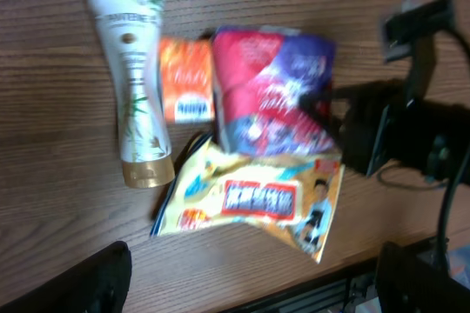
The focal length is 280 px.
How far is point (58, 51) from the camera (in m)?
0.245
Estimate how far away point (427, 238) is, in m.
0.558
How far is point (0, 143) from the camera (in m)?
0.251
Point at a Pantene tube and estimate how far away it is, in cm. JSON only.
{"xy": [127, 17], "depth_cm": 22.1}
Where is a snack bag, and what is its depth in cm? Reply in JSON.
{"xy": [184, 56], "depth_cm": 25.8}
